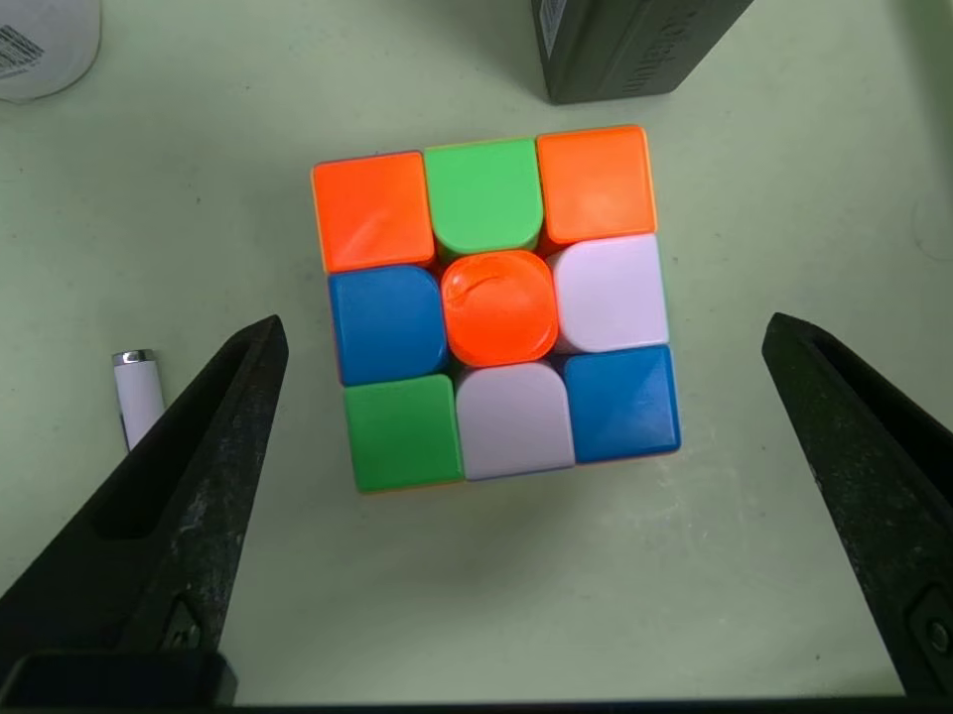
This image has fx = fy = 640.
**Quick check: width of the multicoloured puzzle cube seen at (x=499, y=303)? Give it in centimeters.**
Approximately 5.2 centimeters.

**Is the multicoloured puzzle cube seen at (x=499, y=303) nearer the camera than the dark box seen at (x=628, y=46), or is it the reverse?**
It's the multicoloured puzzle cube.

